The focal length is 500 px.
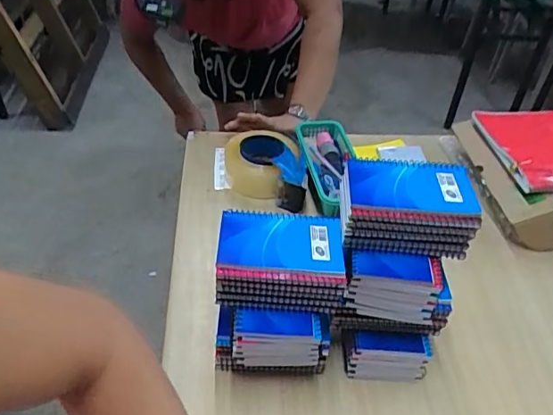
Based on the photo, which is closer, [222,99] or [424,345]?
[424,345]

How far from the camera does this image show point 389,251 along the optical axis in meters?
0.532

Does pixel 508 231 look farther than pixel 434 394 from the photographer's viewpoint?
Yes

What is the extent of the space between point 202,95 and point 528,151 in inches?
50.90

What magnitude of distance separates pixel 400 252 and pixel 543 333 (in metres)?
0.314

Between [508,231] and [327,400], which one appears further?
[508,231]

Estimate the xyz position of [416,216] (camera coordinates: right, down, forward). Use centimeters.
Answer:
(14.0, 0.9, 49.8)

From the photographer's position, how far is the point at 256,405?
0.593 m

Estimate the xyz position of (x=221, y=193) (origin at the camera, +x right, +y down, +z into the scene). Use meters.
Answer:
(-0.095, -0.025, 0.873)

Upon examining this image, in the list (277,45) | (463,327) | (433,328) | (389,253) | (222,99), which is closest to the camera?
(389,253)

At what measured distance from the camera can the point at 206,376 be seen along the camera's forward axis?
60.5 cm

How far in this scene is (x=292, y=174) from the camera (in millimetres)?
823

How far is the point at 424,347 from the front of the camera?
583 millimetres

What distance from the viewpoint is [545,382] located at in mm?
636

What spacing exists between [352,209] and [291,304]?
12.2 centimetres

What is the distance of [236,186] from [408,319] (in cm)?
42.4

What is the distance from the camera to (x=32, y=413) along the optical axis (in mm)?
1531

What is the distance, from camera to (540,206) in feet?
2.638

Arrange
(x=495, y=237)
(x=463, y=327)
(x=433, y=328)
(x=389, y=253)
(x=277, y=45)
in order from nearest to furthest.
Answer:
(x=389, y=253), (x=433, y=328), (x=463, y=327), (x=495, y=237), (x=277, y=45)

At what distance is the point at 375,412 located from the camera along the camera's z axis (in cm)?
58.7

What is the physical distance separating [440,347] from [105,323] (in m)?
0.458

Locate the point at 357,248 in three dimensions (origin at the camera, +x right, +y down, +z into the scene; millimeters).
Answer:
(86, 44, 534)

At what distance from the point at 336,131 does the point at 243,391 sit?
554 mm
